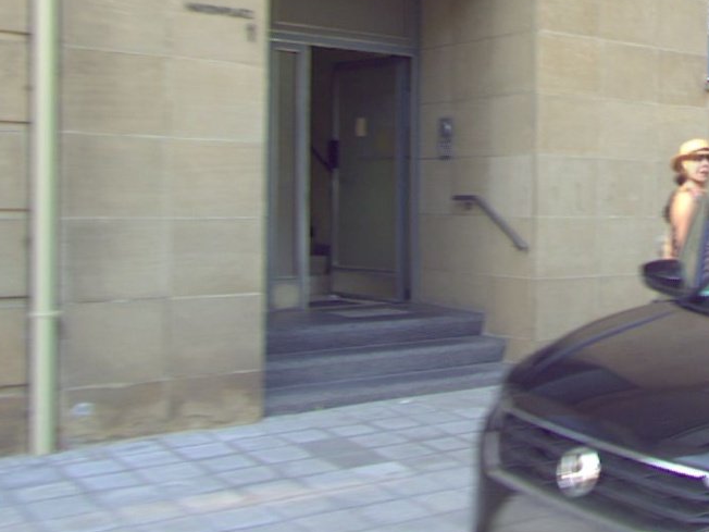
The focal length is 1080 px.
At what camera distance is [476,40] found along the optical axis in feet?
28.1

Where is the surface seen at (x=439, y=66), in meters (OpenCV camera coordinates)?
(0.72, -1.60, 9.04)

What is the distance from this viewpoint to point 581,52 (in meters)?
8.13

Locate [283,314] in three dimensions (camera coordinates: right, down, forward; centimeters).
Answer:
(-49, 34, 827)

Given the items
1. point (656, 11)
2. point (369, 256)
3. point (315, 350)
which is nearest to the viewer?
point (315, 350)

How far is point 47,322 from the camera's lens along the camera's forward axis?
6.25m

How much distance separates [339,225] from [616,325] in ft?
21.2

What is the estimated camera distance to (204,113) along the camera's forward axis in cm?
669

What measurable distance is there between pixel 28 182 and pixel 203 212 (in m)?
0.97

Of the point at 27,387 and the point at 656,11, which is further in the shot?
the point at 656,11

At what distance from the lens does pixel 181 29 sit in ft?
21.5

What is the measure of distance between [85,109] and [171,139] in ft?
1.64

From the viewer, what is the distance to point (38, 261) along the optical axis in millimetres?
6239

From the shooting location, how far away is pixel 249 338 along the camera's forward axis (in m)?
6.91

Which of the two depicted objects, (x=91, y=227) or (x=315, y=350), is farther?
(x=315, y=350)

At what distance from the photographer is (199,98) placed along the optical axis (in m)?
6.66

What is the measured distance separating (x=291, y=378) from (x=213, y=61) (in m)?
2.09

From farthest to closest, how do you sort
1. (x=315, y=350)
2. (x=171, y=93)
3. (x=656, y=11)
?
(x=656, y=11) > (x=315, y=350) > (x=171, y=93)

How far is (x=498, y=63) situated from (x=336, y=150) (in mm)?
2079

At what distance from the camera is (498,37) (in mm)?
8310

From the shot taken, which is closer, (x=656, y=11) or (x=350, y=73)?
(x=656, y=11)

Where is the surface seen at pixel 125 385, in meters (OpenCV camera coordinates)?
(-1.25, 0.65, 6.54)

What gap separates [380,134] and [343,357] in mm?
2662
